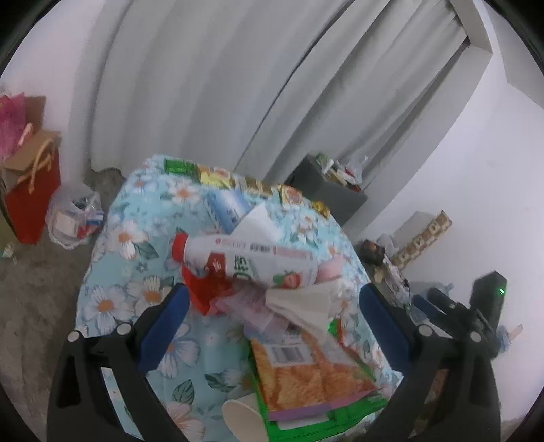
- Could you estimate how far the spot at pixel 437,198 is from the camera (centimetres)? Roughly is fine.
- Around 153 cm
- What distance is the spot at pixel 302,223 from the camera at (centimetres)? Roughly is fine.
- Around 50 cm
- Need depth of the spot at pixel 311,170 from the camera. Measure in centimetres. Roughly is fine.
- Around 129 cm
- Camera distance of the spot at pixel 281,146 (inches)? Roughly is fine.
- Around 44 in
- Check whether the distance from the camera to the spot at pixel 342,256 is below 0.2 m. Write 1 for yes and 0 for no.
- 0
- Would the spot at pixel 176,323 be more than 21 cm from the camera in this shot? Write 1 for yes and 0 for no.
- 0
